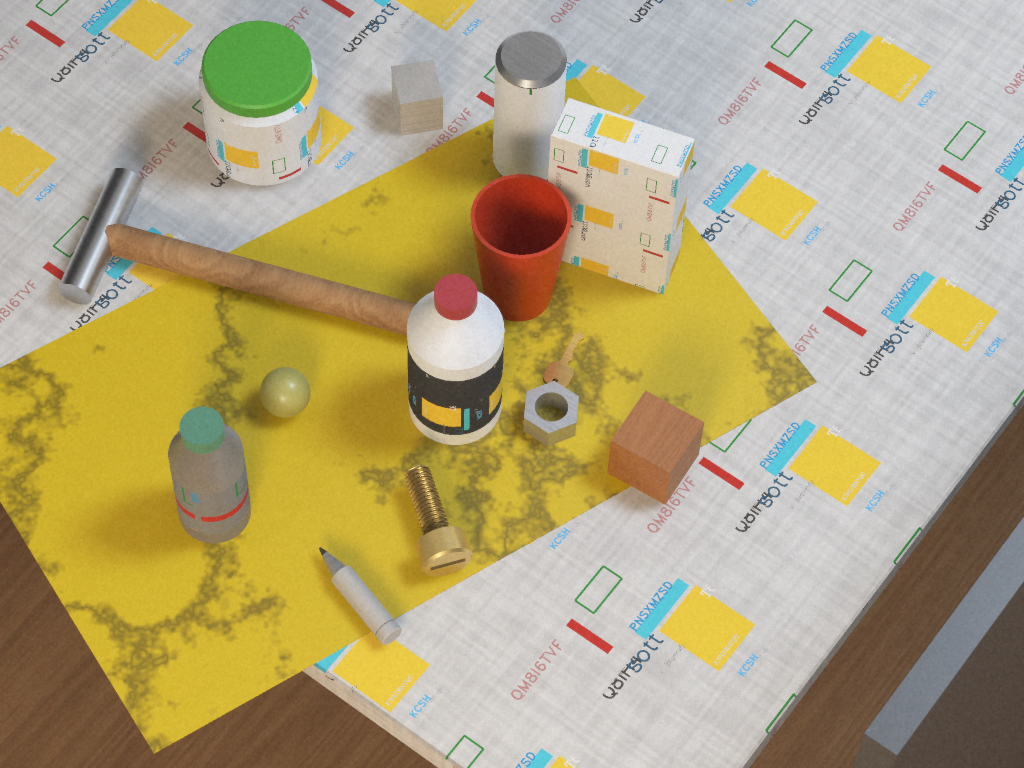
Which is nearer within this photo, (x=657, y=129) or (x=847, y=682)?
(x=657, y=129)

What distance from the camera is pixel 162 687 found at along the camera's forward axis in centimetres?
190.3

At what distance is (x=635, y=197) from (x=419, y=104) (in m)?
0.225

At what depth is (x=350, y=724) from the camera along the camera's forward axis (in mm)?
2667

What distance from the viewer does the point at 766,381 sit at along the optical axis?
6.686 ft

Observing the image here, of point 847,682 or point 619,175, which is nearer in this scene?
point 619,175

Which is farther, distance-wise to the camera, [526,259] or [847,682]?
[847,682]

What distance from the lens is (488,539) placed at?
6.453 feet

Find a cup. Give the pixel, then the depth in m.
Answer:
[520,229], 2.047 m

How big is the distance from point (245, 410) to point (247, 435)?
21 mm

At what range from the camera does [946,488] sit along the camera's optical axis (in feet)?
6.550

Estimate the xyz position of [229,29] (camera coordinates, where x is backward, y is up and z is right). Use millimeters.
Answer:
(-2064, 268, -213)

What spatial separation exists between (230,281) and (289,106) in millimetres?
138

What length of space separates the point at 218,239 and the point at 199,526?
0.854 feet

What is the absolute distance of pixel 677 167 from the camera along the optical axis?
6.369ft

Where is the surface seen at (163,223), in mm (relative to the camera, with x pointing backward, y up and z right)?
(-2098, 123, -267)

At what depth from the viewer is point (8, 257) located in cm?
208.0

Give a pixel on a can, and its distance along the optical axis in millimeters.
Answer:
(527, 101), 2023 millimeters

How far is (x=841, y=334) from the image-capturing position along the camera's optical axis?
2.061 metres
